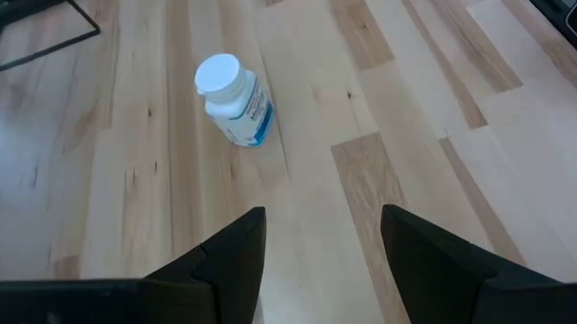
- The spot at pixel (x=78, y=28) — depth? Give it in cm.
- Its depth is about 49.3 centimeters.
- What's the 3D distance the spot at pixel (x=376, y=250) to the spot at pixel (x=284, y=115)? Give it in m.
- About 0.157 meters.
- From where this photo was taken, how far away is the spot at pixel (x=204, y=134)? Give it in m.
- Estimated at 0.330 meters.
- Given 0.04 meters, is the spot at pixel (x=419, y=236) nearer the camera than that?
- Nope
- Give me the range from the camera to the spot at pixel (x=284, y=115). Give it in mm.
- Roughly 314 millimeters.
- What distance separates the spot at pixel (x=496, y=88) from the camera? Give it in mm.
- Depth: 267 millimeters.
